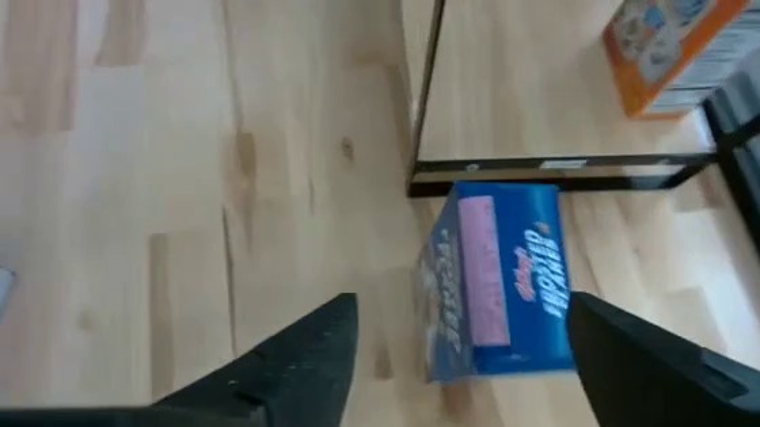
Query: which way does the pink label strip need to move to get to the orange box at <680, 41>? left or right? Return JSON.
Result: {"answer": "right"}
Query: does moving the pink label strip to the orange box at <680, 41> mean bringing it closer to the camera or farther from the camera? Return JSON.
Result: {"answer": "farther"}
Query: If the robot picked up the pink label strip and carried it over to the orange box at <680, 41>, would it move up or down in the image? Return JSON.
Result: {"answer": "up"}
